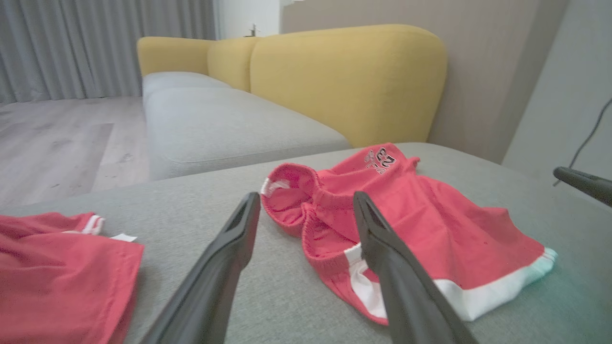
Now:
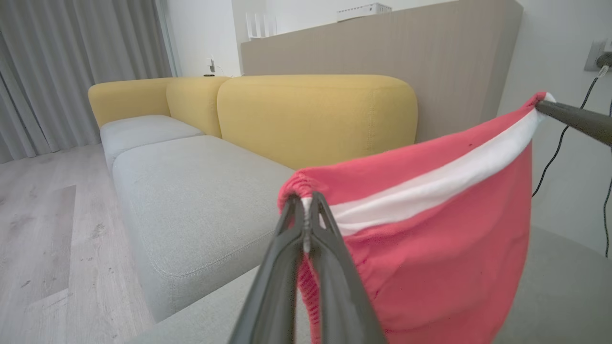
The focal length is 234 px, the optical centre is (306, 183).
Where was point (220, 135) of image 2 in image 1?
[248, 90]
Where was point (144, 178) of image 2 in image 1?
[171, 103]
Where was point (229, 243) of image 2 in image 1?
[232, 148]
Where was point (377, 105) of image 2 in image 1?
[402, 48]
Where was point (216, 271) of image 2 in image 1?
[215, 167]
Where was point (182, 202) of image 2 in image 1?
[199, 118]
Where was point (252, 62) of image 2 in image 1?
[291, 25]
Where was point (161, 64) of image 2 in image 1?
[207, 30]
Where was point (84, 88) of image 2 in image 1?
[135, 42]
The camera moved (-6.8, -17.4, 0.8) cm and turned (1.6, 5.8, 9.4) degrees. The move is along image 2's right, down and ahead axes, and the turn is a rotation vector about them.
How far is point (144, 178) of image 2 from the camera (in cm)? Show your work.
Match in image 1: (171, 103)
Lens distortion: small
With the camera's turn undone = (171, 103) rotated by (-1.6, -5.8, -9.4) degrees = (127, 131)
Parallax in y = 131 - 178 = -47 px
Pixels from centre = 131 - 183 = -52 px
Depth = (focal length · move down - pixels from centre · move ahead) / parallax = (234 · (-17.4) - (-52) · 0.8) / (-47) = (-4071.6 - (-41.6)) / (-47) = -4030 / (-47) = 85.7 cm
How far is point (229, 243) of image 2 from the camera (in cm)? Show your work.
Match in image 1: (232, 148)
Lens distortion: small
With the camera's turn undone = (232, 148) rotated by (-1.6, -5.8, -9.4) degrees = (201, 168)
Parallax in y = 168 - 243 = -75 px
Pixels from centre = 168 - 183 = -15 px
Depth = (focal length · move down - pixels from centre · move ahead) / parallax = (234 · (-17.4) - (-15) · 0.8) / (-75) = (-4071.6 - (-12)) / (-75) = -4059.6 / (-75) = 54.1 cm
